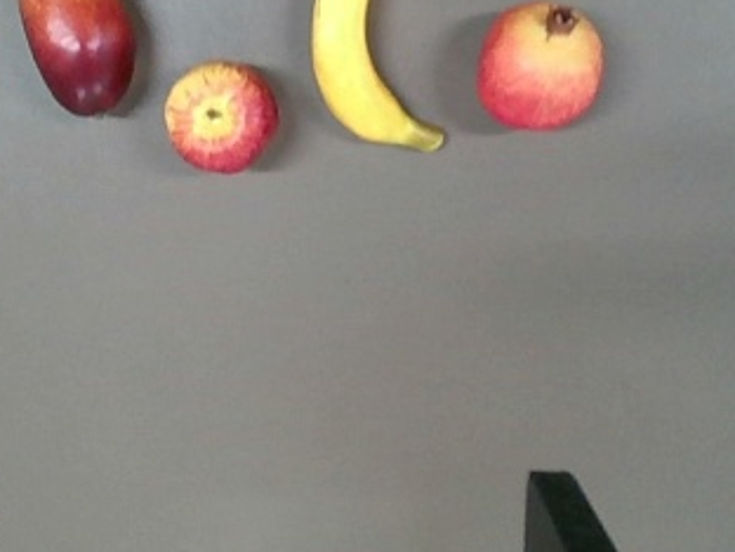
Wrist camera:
How far is the small red apple at pixel <545, 50> from me, looking through this camera? Answer in a sentence.
The small red apple at pixel <545, 50> lies at roughly 0.535 meters from the camera.
Can I get the width of the small red apple at pixel <545, 50>? Answer in a sentence.
The width of the small red apple at pixel <545, 50> is 0.072 meters.
Please give distance of the small red apple at pixel <545, 50> from the banana at pixel <356, 93>. Answer in a sentence.
In the real scene, the small red apple at pixel <545, 50> and the banana at pixel <356, 93> are separated by 0.121 meters, point to point.
